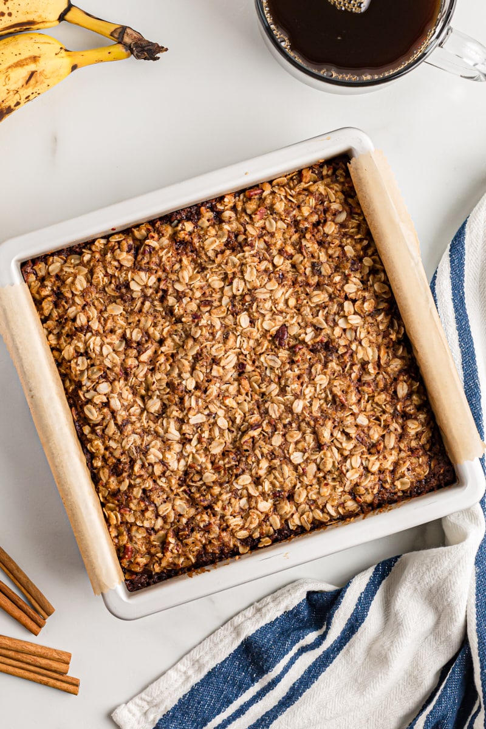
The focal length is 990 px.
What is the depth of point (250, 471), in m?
0.534
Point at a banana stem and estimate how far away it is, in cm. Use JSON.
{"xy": [116, 33], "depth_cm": 56.8}
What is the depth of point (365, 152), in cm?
52.7
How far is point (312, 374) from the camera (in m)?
0.533
